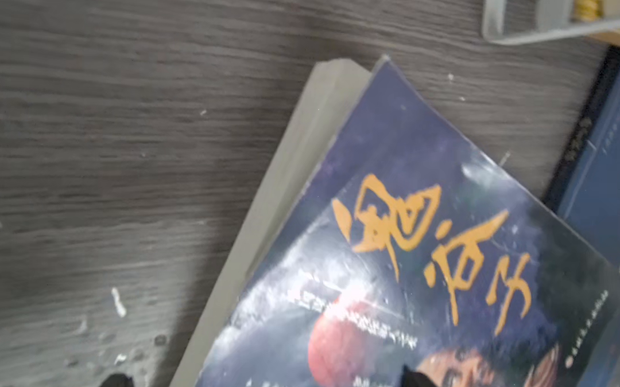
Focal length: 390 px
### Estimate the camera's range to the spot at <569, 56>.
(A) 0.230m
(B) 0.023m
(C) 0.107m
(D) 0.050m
A

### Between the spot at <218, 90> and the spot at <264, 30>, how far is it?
0.026m

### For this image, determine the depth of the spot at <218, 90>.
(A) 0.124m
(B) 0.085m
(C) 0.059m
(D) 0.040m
A

